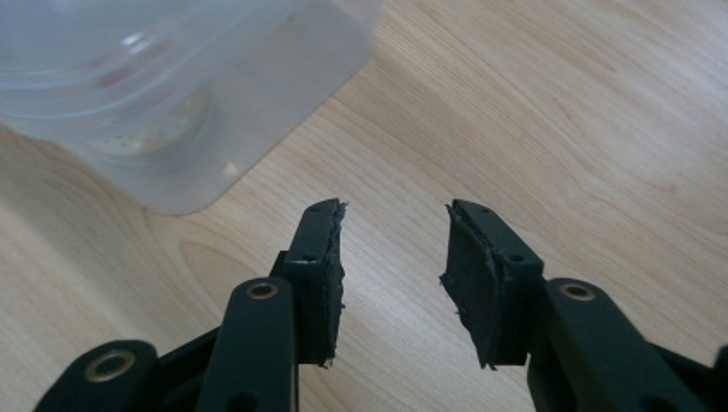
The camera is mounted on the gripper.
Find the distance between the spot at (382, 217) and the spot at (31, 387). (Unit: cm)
17.5
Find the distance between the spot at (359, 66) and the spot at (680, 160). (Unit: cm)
22.5
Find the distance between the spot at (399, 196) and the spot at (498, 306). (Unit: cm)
14.0
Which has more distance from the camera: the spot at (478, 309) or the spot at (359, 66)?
spot at (359, 66)
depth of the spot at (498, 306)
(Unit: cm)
7.5
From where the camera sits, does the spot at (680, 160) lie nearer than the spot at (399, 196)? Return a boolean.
false
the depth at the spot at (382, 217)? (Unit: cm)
20.7
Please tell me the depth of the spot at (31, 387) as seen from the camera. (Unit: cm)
15.9
